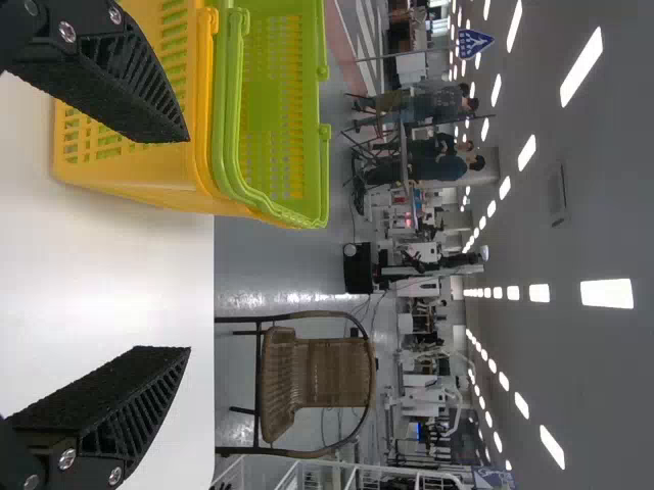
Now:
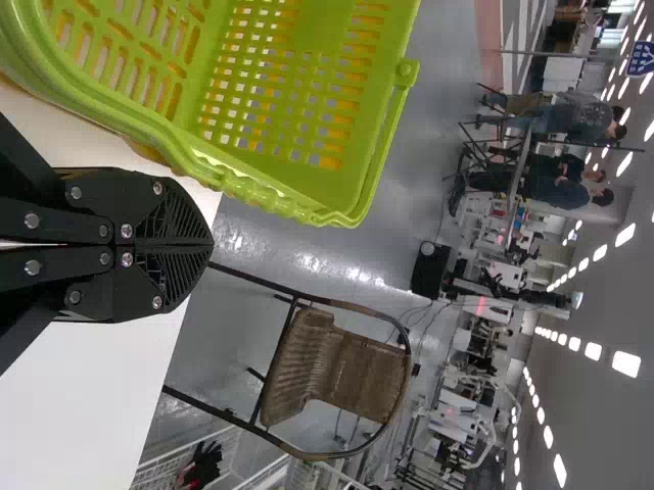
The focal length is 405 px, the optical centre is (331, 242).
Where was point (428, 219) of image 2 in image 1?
[342, 224]
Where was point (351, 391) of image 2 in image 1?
[329, 390]
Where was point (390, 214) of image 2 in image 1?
[309, 229]
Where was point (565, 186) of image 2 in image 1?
[445, 161]
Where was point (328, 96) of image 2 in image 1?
[283, 155]
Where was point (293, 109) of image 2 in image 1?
[263, 168]
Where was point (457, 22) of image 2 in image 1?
hidden
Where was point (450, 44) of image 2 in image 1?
hidden
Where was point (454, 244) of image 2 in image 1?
[371, 239]
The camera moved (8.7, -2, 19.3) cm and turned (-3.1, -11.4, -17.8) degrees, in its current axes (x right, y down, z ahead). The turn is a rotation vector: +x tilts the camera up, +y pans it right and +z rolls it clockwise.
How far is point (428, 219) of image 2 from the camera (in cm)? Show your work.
Match in image 1: (342, 224)
Lens distortion: small
Without the rotation = (342, 224) rotated by (3.1, 11.4, 17.8) degrees = (432, 219)
Shift in x = 432 - 428 = 4 px, too small to triangulate
Depth by eye: about 433.0 cm
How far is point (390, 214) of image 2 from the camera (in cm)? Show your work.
Match in image 1: (309, 229)
Lens distortion: small
Without the rotation = (309, 229) rotated by (3.1, 11.4, 17.8) degrees = (397, 213)
Shift in x = 397 - 390 = 7 px, too small to triangulate
Depth by eye: about 322.3 cm
